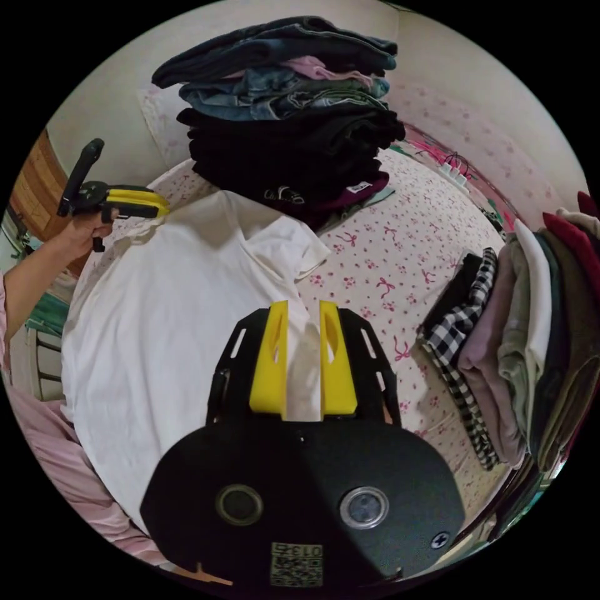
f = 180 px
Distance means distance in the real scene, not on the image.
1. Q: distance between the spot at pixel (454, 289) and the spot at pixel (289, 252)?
Around 8.6in, point to point.
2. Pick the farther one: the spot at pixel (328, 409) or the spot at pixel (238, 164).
The spot at pixel (238, 164) is the more distant one.
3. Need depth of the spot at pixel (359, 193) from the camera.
I'd say 8.3in.
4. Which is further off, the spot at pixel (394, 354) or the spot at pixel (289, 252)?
Looks like the spot at pixel (289, 252).
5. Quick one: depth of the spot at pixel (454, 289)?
Close to 6.9in.
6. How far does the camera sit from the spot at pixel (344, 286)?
Depth: 7.7in.
